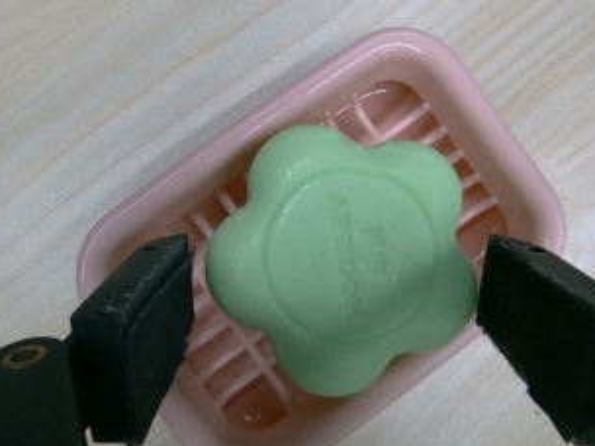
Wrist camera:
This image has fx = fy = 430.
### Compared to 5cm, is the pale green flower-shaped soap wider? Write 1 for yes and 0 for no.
1

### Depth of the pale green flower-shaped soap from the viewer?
9.6cm

